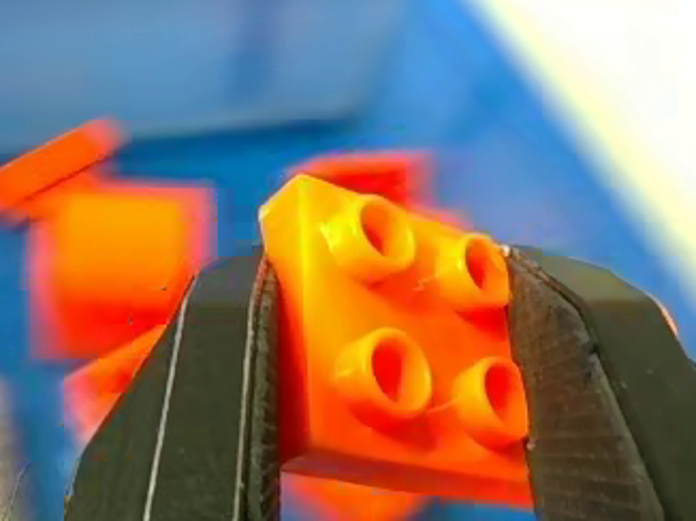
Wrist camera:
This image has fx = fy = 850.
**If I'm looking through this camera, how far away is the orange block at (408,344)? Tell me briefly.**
Around 9 centimeters.

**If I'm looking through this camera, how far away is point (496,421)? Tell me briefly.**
Around 9 centimeters.

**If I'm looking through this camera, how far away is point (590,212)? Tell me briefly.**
Around 19 centimeters.

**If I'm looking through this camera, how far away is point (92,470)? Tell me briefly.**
Around 6 centimeters.

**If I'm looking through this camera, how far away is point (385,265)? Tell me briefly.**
Around 9 centimeters.

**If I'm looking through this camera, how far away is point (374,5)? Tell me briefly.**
Around 23 centimeters.

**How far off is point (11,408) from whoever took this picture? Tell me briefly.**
Around 17 centimeters.

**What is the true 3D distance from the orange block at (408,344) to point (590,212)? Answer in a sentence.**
It comes to 12 centimeters.

